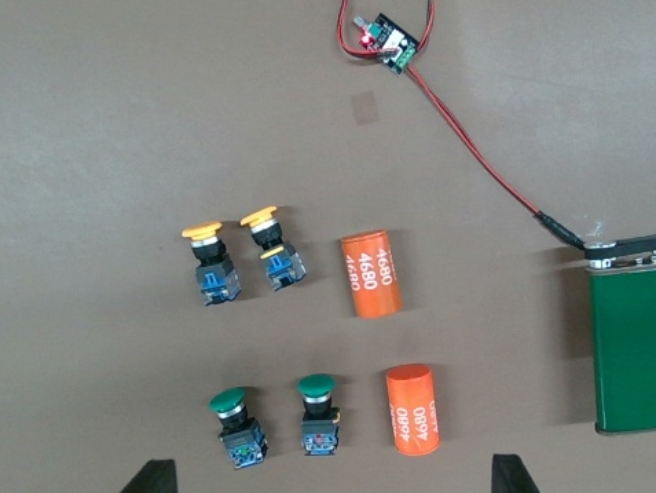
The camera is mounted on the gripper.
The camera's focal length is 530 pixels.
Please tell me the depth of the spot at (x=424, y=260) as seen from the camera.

53.9 cm

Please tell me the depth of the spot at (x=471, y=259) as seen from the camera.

53.2 cm

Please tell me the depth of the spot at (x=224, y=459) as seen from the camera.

58.9 cm

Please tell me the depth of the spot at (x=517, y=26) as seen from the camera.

50.1 cm

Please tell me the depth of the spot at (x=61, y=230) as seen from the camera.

57.7 cm

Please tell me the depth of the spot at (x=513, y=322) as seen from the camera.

53.4 cm

